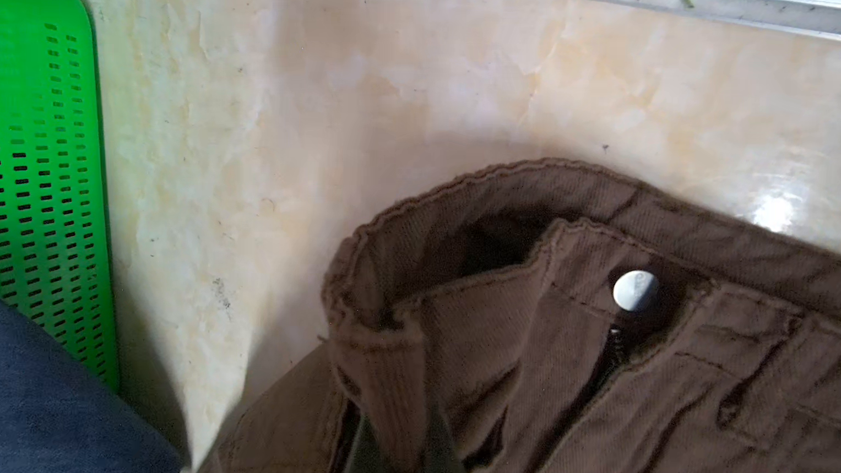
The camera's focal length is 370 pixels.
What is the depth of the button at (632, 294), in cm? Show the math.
True span ~ 1.7 cm
Opposite edges: (625, 310), (644, 271)
Span in pixels = sqrt((644 - 625)**2 + (310 - 271)**2) = 43 px
Depth = focal length * true span / span in pixels = 370 * 1.7 / 43 = 14.6 cm
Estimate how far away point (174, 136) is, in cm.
24.8
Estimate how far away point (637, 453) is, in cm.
15.2
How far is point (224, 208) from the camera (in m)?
0.239
